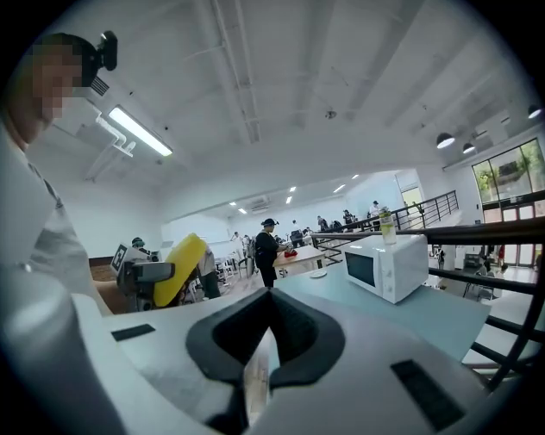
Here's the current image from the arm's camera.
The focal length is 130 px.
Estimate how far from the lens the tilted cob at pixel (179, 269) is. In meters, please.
About 0.17 metres.
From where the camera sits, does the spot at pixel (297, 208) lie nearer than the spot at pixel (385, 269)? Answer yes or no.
No.
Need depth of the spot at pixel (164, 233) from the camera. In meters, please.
About 2.68 metres.
